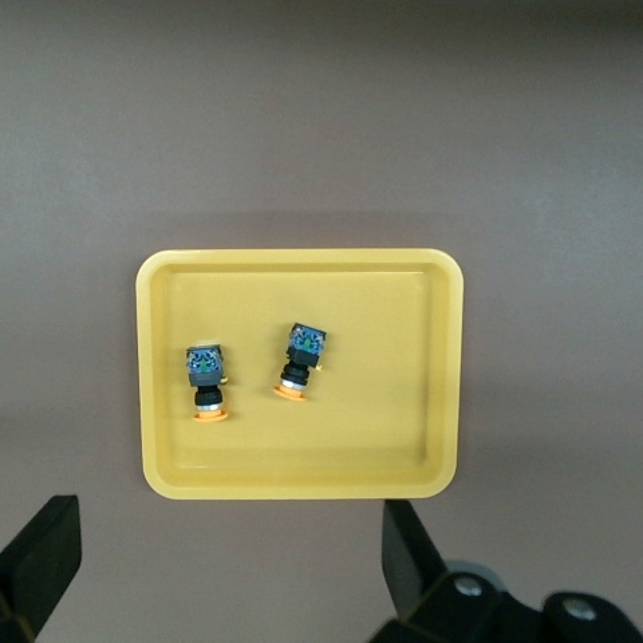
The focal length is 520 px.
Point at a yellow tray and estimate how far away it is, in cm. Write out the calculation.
Pixel: (373, 434)
Opposite edges: (140, 374), (459, 372)
Size in pixels = √((459 − 140)² + (374 − 372)²) = 319 px
Actual size ≈ 33.3 cm
Distance = focal length × actual size / size in pixels = 520 × 33.3 / 319 = 54.3 cm
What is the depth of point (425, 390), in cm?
56.9
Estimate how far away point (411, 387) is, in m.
0.569
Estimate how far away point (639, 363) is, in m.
0.563
